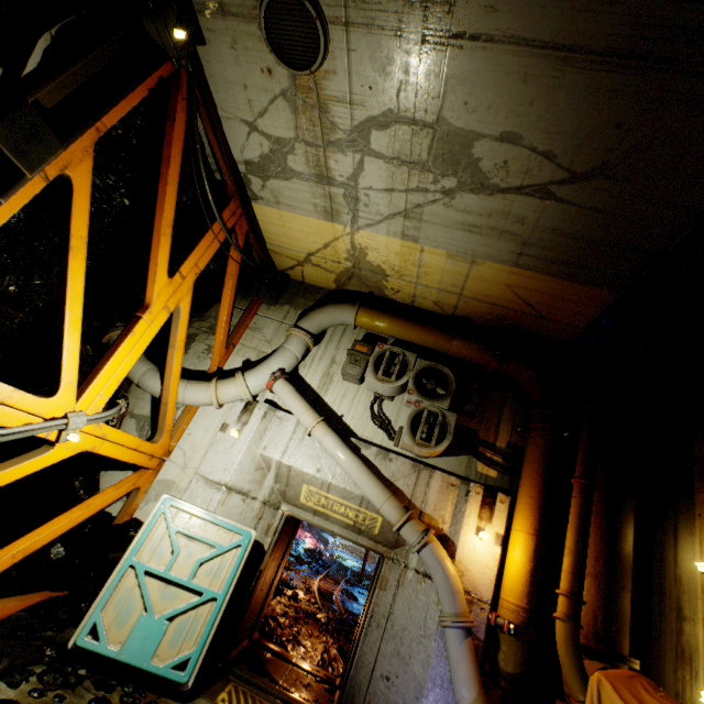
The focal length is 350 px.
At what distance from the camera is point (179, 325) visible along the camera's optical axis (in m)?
5.91

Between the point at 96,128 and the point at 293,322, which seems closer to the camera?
the point at 96,128

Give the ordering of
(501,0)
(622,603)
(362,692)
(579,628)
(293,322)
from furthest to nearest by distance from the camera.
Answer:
(293,322)
(362,692)
(622,603)
(579,628)
(501,0)

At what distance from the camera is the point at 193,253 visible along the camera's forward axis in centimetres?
569

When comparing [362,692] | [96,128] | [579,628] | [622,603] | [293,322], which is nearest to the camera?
[96,128]

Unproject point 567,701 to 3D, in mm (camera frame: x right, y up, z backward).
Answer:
(2663, -4325, -4359)

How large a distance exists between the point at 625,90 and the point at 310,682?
31.2 feet

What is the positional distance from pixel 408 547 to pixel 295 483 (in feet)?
7.27

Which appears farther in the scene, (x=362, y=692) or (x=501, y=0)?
(x=362, y=692)

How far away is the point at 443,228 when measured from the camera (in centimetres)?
555

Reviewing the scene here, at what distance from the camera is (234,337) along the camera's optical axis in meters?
7.70

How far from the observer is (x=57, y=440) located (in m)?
4.44

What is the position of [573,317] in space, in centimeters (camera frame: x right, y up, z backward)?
(387, 60, -614)

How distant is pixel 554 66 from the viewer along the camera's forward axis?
341 cm

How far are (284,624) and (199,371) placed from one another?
20.2 feet

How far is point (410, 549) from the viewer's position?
588 centimetres

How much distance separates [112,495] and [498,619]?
606 centimetres

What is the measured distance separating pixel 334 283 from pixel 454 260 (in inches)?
114

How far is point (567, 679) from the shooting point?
408cm

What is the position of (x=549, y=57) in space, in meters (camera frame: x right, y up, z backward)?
(1.89, 2.82, -3.37)

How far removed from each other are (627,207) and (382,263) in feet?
12.3

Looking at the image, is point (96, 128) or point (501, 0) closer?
point (501, 0)

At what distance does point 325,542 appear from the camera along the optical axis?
28.5 metres
